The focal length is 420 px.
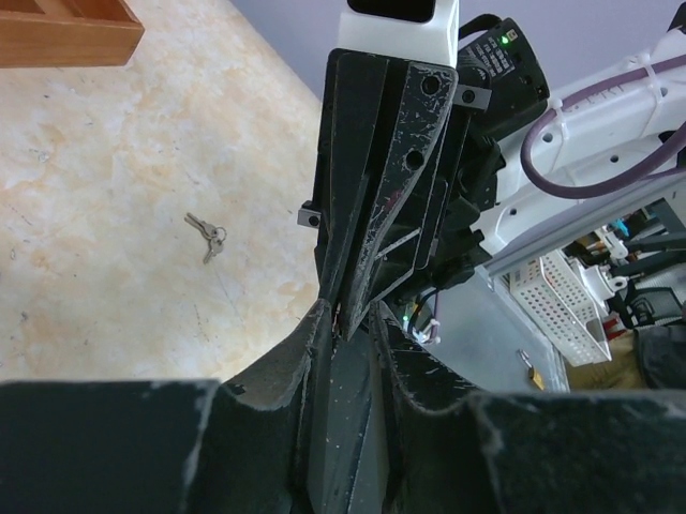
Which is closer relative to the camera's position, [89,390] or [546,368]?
[89,390]

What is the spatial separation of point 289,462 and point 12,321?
272 millimetres

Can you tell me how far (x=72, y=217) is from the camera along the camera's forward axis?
304 millimetres

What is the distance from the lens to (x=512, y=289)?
90.6 cm

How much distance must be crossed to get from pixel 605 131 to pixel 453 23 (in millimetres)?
198

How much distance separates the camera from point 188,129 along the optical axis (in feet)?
1.425

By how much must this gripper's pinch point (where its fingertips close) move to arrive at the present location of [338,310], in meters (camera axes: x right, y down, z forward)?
(-0.005, 0.001, 0.011)

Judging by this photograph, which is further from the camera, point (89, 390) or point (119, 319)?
point (119, 319)

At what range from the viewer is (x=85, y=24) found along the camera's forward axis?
33.5 cm

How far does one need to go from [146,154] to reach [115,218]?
0.082 m

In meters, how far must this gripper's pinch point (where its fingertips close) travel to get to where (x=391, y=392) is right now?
0.075

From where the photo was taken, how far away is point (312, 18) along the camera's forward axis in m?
0.657

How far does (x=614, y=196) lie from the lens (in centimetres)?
69.1

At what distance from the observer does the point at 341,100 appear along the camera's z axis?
18.6 centimetres

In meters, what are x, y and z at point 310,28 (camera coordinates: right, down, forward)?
(-0.061, -0.368, 0.666)

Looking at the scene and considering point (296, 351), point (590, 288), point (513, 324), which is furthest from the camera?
point (590, 288)

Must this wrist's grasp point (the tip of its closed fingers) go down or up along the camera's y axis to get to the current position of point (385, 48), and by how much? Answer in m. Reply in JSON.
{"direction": "up", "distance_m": 0.118}

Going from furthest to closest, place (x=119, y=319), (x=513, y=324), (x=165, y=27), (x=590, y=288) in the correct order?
(x=590, y=288)
(x=513, y=324)
(x=165, y=27)
(x=119, y=319)

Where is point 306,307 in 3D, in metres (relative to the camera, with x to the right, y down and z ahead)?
(-0.044, 0.052, 0.439)

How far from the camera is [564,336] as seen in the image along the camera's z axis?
92.0cm

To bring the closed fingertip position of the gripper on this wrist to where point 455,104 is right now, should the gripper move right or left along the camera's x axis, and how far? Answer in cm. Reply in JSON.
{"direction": "right", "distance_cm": 4.9}

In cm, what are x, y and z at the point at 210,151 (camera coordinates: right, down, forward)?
(-14.6, -11.3, 44.3)

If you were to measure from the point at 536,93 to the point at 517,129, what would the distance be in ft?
0.133

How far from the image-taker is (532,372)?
77.2cm

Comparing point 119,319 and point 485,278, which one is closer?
point 119,319

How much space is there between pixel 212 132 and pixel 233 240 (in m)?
0.138

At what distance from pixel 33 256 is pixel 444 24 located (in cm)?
28.5
